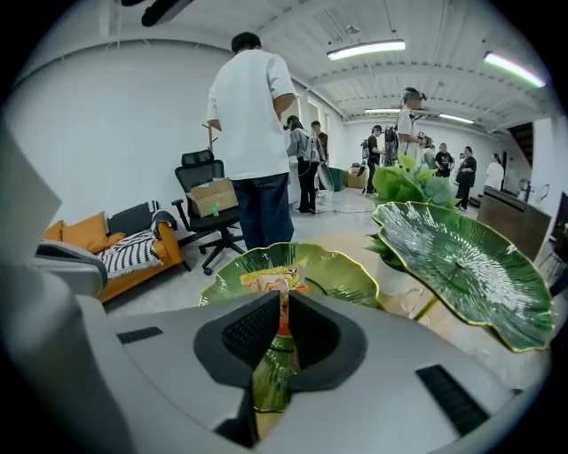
Please tell me the depth of the green dish seen at (341, 274) as seen from the camera.
=> 0.16 meters
What's the distance between the surface at (343, 115) and the green dish seen at (341, 274)?
=> 5.96 meters
What is the distance between the surface at (267, 259) and the surface at (210, 149), measured point to point?
=> 1.64 meters
What is the depth value of the surface at (343, 115)?
=> 3.88 meters
closer to camera: the surface at (267, 259) or the surface at (340, 183)?
=> the surface at (267, 259)
What distance is the surface at (324, 117) from the camera at?
=> 3.46 meters
